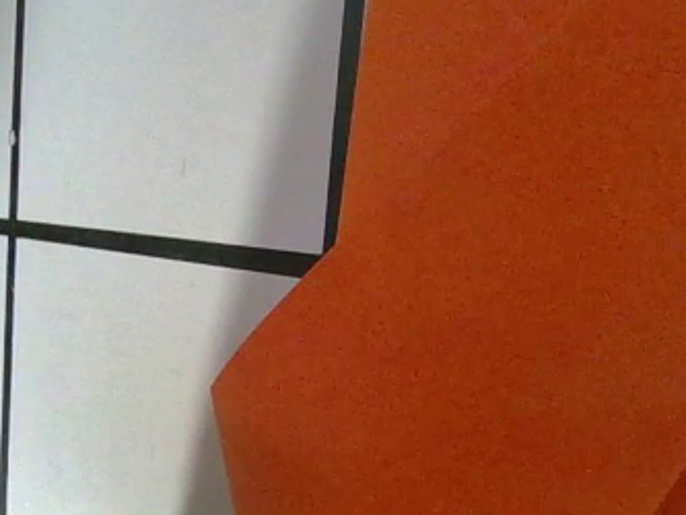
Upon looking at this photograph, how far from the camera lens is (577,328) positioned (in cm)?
9.3

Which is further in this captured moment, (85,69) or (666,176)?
(85,69)

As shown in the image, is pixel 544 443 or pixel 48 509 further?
pixel 48 509

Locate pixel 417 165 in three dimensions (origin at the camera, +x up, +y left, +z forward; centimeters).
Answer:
(1.2, -1.0, 11.0)

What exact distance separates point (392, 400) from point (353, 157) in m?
0.035

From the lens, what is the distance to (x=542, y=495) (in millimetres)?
95

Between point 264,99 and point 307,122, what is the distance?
1.1 cm

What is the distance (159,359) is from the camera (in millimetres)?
151

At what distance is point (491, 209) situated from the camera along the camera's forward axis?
4.00 inches

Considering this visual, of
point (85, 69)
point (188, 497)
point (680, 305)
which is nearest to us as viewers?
point (680, 305)

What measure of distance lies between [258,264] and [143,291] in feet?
0.105

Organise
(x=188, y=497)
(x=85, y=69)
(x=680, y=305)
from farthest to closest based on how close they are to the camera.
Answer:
(x=85, y=69)
(x=188, y=497)
(x=680, y=305)

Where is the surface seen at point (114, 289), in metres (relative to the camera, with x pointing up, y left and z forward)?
(-0.007, 0.046, 0.161)

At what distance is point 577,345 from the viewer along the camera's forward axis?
9.3cm

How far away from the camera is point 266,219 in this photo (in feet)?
0.438

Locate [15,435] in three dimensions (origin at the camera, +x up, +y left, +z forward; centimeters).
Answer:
(-4.2, 7.8, 18.7)

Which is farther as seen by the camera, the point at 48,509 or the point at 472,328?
the point at 48,509

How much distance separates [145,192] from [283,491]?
0.207 feet

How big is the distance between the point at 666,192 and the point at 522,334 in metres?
0.022

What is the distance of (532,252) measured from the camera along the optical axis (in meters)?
0.097

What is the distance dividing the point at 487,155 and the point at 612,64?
0.017 meters

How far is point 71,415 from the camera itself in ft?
0.562

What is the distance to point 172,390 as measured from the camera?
0.488 feet
